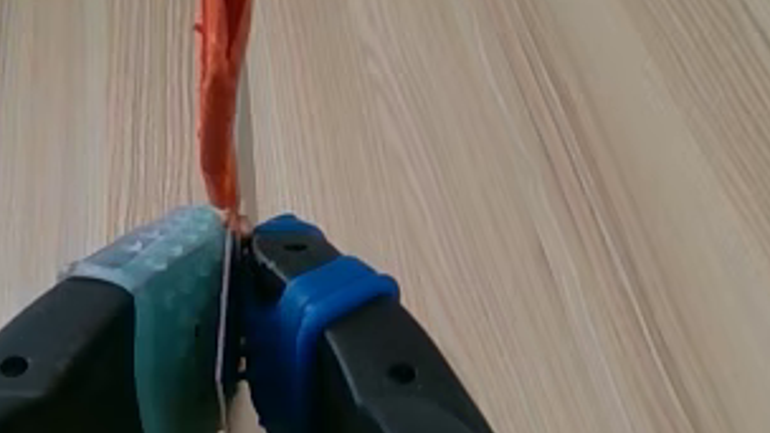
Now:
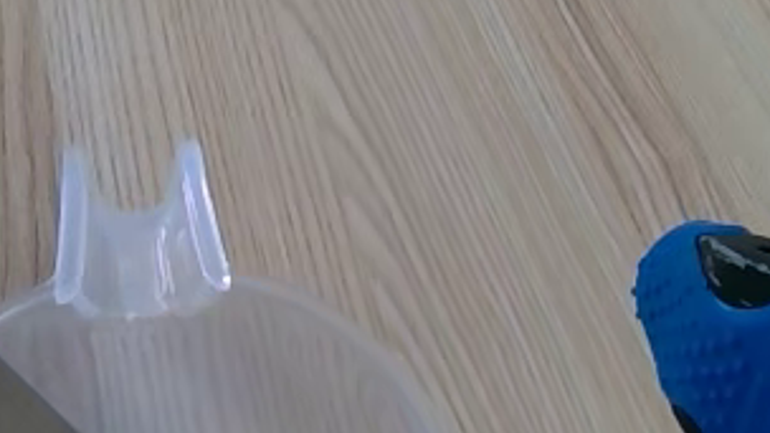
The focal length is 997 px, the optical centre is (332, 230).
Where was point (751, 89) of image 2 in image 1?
out of view
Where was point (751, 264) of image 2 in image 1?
on the gripper
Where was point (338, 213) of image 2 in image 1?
out of view
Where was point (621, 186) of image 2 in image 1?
out of view
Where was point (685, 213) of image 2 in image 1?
out of view
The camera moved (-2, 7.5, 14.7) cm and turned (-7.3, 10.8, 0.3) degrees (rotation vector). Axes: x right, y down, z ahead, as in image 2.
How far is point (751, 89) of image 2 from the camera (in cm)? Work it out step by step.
Same point in image 1: out of view, so can't triangulate
Estimated depth: about 33.9 cm
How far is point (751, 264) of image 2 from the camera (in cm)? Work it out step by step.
Same point in image 1: it moves with the camera, so can't triangulate
Estimated depth: about 9.4 cm
